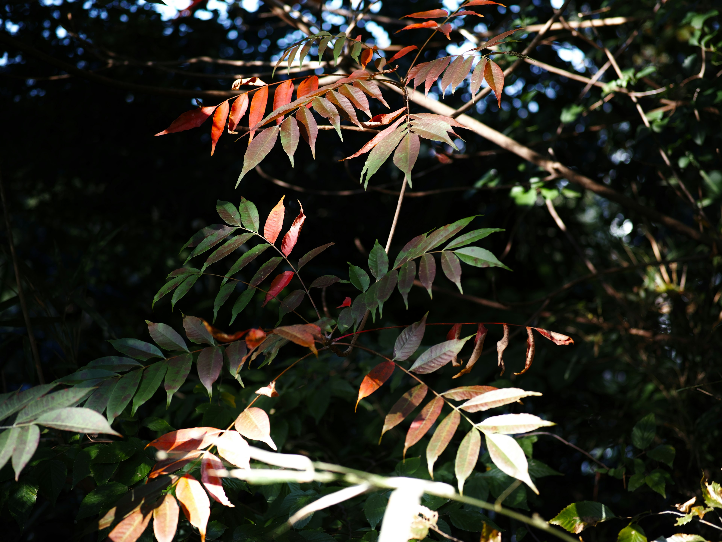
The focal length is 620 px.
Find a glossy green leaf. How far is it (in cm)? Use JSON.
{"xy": [76, 421], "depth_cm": 52.3}
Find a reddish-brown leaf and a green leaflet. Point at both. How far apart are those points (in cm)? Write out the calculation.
Reddish-brown leaf: at (185, 439), depth ≈ 63.4 cm
Green leaflet: at (381, 153), depth ≈ 68.1 cm
Offset in the image plane ≈ 36.6 cm
Depth offset = 68.1 - 63.4 = 4.7 cm
Straight-line distance = √(offset in the image plane² + depth offset²) = √(36.6² + 4.7²) = 36.9 cm
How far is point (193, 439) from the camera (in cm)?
63.6
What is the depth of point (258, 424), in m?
0.66
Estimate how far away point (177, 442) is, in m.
0.63
